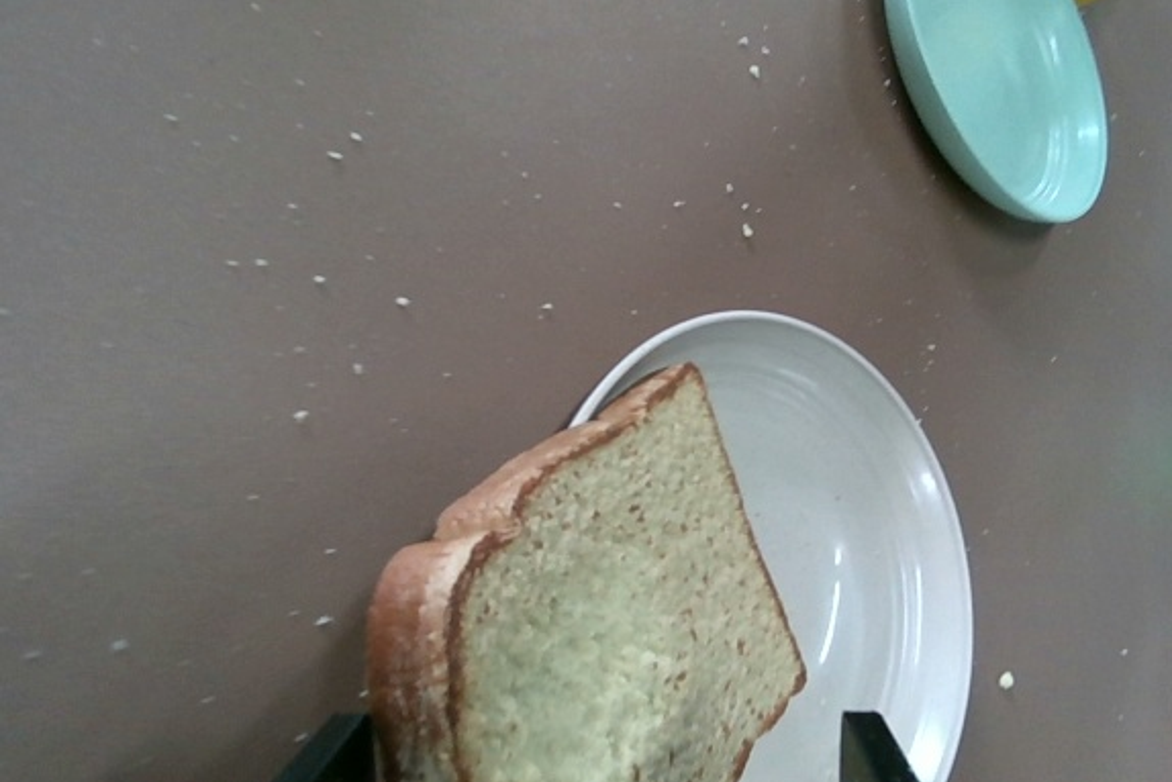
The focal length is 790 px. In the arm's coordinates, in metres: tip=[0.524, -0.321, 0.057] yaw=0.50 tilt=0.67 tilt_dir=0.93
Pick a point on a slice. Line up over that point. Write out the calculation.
Slice: pixel (582, 654)
Spot straight below the gripper: (568, 717)
Offset right in the image ≈ 0.005 m
Offset up in the image ≈ 0.014 m
Image right, in the arm's axes = (cos(yaw), sin(yaw)) = (cos(0.50), sin(0.50)) = (0.878, 0.479)
Image up, in the arm's axes = (-sin(yaw), cos(yaw)) = (-0.479, 0.878)
Move = offset right * image right + offset up * image up = 0.005 * (0.878, 0.479) + 0.014 * (-0.479, 0.878) = (-0.002, 0.015) m
Target = tip + move = (0.524, -0.321) + (-0.002, 0.015) = (0.522, -0.306) m
Length of the move = sqrt((-0.002)^2 + 0.015^2) = 0.015 m
Already lined up (within 0.02 m)? 0.015 < 0.02, so yes
